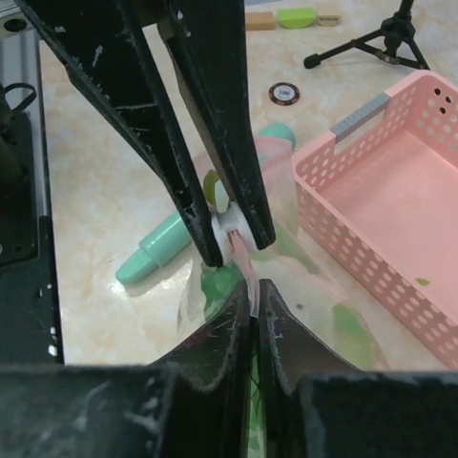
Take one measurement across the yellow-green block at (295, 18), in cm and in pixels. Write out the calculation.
Real size: about 5.5 cm
Opposite edges: (277, 18), (315, 18)
Size in pixels = 315 - 277 = 38 px
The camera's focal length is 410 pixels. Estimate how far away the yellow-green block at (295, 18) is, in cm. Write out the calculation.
Depth = focal length * real size / size in pixels = 410 * 5.5 / 38 = 59.3 cm
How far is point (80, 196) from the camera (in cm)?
44.7
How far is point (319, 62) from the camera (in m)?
0.548
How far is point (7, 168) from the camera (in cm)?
40.9
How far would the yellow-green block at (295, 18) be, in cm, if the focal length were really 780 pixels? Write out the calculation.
Depth = focal length * real size / size in pixels = 780 * 5.5 / 38 = 112.9 cm
